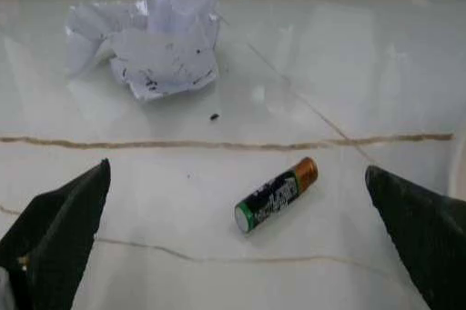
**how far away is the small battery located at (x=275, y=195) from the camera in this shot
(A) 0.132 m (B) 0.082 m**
(A) 0.132 m

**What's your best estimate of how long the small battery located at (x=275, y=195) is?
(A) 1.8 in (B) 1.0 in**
(A) 1.8 in

